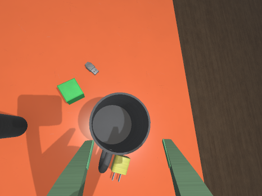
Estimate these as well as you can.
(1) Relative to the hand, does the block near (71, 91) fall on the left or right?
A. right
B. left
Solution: B
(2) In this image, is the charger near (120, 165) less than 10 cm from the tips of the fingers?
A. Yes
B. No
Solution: B
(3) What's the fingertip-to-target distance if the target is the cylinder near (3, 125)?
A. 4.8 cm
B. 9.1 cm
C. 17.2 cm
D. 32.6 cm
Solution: C
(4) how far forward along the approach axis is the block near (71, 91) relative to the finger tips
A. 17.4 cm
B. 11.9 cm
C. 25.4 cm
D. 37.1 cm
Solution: B
